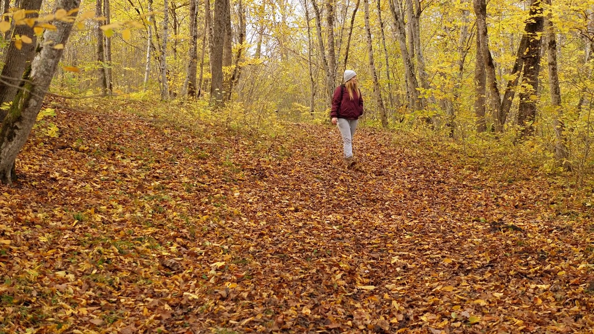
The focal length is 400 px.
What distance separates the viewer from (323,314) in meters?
4.11

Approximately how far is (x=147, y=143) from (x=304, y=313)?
620 cm

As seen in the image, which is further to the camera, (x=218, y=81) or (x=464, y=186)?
(x=218, y=81)

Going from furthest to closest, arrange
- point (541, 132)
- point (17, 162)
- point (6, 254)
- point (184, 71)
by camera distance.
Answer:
point (184, 71) > point (541, 132) > point (17, 162) > point (6, 254)

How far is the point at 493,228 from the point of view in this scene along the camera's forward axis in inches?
244

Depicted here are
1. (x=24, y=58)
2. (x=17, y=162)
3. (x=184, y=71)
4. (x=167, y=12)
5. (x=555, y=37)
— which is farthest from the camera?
(x=184, y=71)

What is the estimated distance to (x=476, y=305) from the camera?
13.7 ft

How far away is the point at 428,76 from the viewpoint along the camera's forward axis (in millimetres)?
15188

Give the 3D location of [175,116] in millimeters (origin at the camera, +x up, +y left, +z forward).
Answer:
(1459, 3483, 11430)

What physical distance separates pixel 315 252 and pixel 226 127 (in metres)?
6.70

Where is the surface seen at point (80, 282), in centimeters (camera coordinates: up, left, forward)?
(-118, 220, 405)

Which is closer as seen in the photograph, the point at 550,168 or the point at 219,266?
the point at 219,266

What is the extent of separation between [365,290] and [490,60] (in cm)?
903

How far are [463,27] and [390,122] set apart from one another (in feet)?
17.0

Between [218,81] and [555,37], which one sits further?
[218,81]

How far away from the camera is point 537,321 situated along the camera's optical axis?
148 inches

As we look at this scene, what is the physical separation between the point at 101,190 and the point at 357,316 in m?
4.42

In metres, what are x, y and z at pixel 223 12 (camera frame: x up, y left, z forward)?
(5.32, 2.54, 13.73)

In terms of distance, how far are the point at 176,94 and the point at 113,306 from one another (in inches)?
730

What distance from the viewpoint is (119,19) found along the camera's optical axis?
20.1m

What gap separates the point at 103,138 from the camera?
8.34 m

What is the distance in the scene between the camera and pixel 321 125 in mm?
17250

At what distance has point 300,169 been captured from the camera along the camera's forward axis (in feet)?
31.0
